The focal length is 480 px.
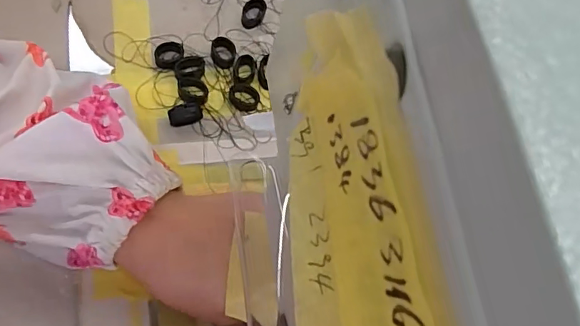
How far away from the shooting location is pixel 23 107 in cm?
24.0

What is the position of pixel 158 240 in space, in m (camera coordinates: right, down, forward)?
(-0.067, 0.039, 0.234)

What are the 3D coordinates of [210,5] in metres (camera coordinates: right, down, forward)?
(-0.059, -0.111, 0.340)

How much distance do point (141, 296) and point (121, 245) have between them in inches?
1.98

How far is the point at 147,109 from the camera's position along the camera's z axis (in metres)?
0.31

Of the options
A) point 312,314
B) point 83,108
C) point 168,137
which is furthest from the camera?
point 168,137

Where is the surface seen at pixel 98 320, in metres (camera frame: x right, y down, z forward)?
(-0.108, 0.088, 0.258)

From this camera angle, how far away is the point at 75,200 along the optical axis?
8.88 inches

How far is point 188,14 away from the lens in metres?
0.33

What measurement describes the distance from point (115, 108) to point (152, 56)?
0.09 m

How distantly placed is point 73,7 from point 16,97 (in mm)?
114

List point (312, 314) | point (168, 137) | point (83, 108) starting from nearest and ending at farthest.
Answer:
point (312, 314) < point (83, 108) < point (168, 137)

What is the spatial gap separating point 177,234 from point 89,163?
5.6 cm

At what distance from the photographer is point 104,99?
0.791ft

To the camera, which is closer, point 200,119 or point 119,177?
point 119,177

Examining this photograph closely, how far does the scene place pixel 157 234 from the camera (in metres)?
0.24

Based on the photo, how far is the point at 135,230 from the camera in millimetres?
233

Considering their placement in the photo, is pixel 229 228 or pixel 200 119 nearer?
pixel 229 228

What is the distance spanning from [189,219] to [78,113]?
0.08 m

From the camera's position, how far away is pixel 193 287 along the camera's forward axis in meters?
0.23

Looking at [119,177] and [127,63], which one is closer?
[119,177]

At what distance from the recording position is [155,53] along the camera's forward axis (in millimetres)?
318

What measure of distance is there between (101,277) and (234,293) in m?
0.09
